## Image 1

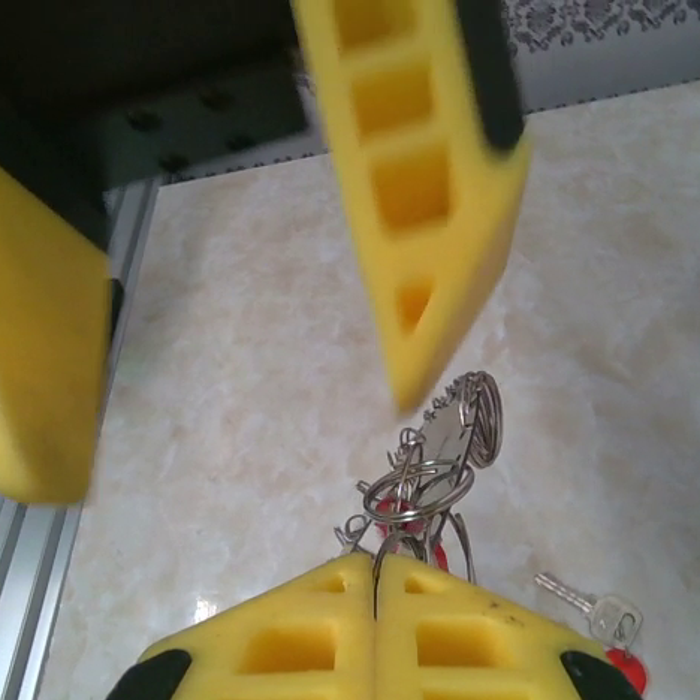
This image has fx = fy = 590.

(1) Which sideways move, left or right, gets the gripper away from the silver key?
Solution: left
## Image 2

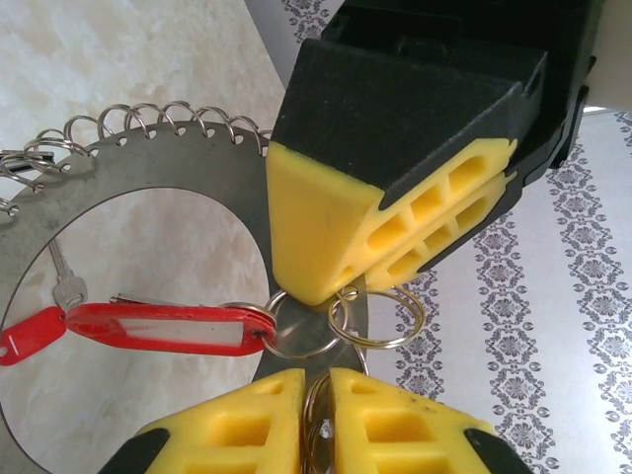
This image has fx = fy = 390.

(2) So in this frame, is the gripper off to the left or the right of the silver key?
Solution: right
